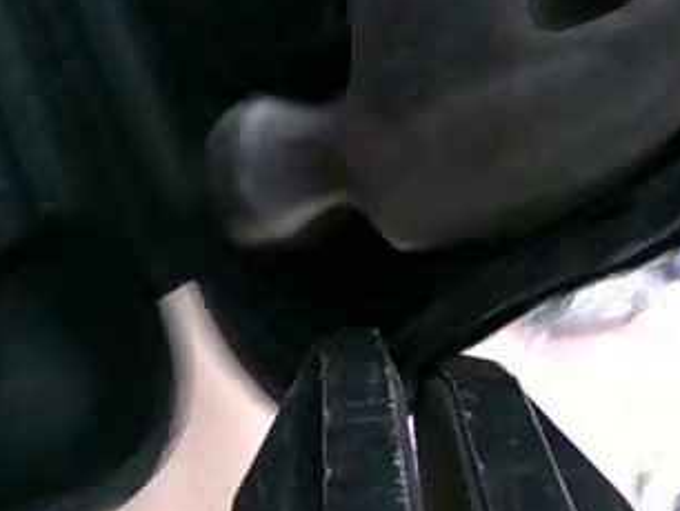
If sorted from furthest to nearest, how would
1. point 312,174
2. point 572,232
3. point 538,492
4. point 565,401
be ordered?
point 565,401
point 312,174
point 572,232
point 538,492

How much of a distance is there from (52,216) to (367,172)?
0.238ft

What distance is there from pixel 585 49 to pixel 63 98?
0.312 ft

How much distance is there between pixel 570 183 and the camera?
93 mm

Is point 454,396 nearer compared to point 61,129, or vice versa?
point 454,396

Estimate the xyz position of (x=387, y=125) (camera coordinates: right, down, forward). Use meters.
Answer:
(0.006, -0.015, 0.105)

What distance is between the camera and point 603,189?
9.3 centimetres

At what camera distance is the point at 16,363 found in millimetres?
147

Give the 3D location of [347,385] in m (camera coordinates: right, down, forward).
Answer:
(0.001, 0.013, 0.090)

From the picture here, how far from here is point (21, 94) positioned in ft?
0.50

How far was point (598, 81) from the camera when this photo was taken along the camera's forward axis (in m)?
0.09

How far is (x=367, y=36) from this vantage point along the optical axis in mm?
104

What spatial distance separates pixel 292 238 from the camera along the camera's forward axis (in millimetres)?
128

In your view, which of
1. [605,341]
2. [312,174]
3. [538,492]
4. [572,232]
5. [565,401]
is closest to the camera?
[538,492]

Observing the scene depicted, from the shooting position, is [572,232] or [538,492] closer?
[538,492]

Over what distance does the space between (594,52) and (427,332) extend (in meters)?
0.04

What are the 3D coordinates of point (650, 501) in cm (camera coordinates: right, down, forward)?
(13.7, 10.8, 37.9)

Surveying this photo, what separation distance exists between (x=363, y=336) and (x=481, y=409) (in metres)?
0.02

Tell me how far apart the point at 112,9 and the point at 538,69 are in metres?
0.09

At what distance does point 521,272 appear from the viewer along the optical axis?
0.320 ft

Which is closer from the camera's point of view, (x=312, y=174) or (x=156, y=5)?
(x=312, y=174)

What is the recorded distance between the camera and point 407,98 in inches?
4.01
